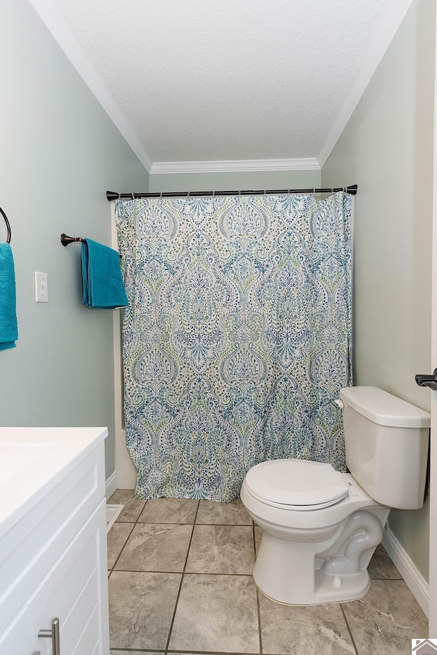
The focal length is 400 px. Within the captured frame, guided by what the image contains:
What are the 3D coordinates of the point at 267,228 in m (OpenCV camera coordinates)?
(0.29, -0.59, 2.39)

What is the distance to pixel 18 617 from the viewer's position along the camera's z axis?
60 centimetres

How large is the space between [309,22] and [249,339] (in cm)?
156

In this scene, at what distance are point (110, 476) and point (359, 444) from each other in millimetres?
1545

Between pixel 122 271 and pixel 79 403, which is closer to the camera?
pixel 79 403

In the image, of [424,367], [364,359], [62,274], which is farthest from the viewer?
[364,359]

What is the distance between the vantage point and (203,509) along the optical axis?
7.71ft

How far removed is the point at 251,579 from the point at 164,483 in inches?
35.7

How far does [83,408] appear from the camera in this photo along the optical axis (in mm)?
2057

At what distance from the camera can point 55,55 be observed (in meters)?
1.75

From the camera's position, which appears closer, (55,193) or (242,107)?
(55,193)

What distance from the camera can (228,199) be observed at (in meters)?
2.40

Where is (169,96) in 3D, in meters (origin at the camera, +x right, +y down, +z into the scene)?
(-0.28, -1.31, 2.29)

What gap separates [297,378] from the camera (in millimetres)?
2415

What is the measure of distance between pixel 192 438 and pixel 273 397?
557 mm

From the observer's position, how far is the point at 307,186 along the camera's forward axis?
3.29 meters

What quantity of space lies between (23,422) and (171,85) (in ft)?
6.12

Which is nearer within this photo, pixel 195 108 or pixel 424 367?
pixel 424 367

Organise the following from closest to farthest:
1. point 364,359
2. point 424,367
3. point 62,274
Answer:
point 424,367 < point 62,274 < point 364,359

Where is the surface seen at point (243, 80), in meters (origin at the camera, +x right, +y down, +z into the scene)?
(0.13, -1.32, 2.15)

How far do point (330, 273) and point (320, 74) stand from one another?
3.43ft

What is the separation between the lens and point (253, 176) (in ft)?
10.9

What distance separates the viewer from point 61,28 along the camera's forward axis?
5.70 ft
